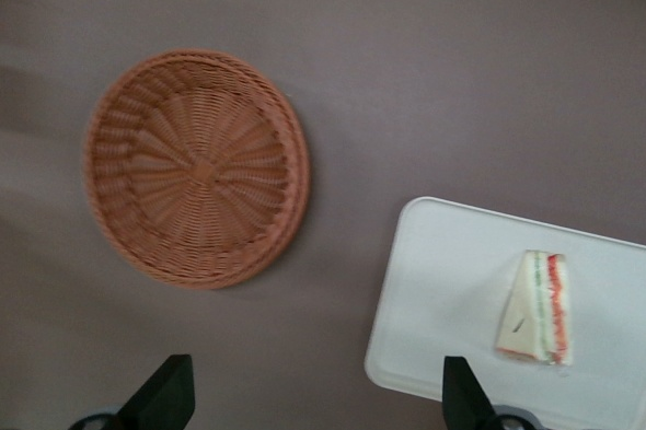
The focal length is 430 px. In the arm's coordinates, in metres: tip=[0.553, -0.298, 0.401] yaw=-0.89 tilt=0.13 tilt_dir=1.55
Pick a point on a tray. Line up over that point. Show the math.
Tray: pixel (438, 285)
Where the gripper would land: (373, 239)
Offset right in the picture ≈ 0.085 m
Offset up in the picture ≈ -0.061 m
Picture right, in the arm's axes = (cos(yaw), sin(yaw)) = (cos(-0.89), sin(-0.89)) = (0.629, -0.777)
Picture up, in the arm's axes = (-sin(yaw), cos(yaw)) = (0.777, 0.629)
Move = offset right × picture right + offset up × picture up = 0.085 × (0.629, -0.777) + (-0.061) × (0.777, 0.629) = (0.006, -0.104) m
Target = tip + move = (0.553, -0.298) + (0.006, -0.104) = (0.559, -0.402) m
Length of the move = √(0.006² + (-0.104)²) = 0.104 m
Lined up already (within 0.02 m)? 0.104 ≥ 0.02, so no
